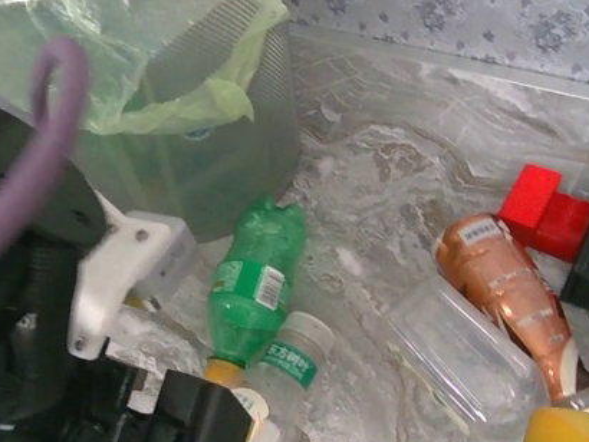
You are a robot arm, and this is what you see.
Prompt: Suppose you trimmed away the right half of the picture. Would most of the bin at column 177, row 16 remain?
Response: yes

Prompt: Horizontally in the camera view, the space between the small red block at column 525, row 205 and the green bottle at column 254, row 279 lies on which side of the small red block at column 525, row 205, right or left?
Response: left

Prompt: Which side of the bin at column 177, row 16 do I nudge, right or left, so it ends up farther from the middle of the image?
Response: right

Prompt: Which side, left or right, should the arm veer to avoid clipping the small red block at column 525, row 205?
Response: left

